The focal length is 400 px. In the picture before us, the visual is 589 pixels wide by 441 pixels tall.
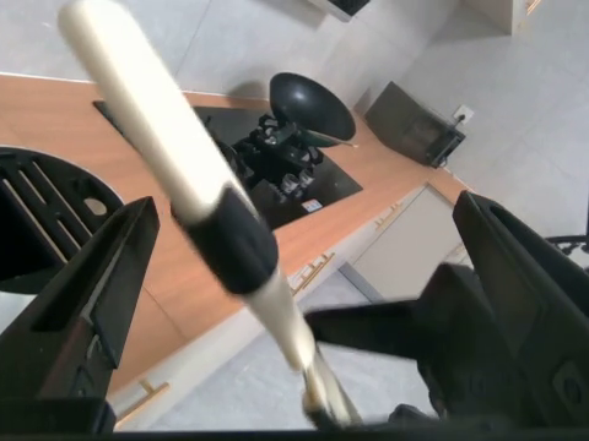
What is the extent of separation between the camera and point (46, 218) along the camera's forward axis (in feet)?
0.85

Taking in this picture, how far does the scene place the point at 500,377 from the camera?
15.2 cm

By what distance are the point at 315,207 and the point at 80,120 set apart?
516 mm

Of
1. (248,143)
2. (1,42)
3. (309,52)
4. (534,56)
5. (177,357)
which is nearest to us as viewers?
(177,357)

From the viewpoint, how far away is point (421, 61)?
196.5 cm

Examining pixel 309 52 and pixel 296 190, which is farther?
pixel 309 52

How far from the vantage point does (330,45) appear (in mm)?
1342

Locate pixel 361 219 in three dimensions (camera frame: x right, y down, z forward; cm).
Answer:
(16.7, 0.0, 102.2)

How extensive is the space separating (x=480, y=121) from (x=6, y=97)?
1.86 meters

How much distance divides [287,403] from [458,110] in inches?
59.84

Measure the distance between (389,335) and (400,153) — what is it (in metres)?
1.70

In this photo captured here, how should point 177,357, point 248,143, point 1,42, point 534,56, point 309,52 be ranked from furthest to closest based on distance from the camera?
point 534,56 > point 309,52 > point 248,143 > point 1,42 > point 177,357

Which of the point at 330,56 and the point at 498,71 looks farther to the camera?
the point at 498,71

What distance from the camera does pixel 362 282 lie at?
6.430 feet

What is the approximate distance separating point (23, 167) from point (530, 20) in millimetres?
2059

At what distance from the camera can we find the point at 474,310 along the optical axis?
0.17 m

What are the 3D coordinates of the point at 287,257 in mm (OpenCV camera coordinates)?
(-15, 69, 713)

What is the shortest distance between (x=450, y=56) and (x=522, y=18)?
312 mm

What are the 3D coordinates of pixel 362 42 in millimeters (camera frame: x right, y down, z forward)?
(249, -662, 1490)

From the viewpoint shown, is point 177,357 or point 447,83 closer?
point 177,357

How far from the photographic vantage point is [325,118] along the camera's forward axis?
45.37 inches

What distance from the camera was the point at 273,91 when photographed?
0.98 meters

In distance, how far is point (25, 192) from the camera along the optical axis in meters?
0.26
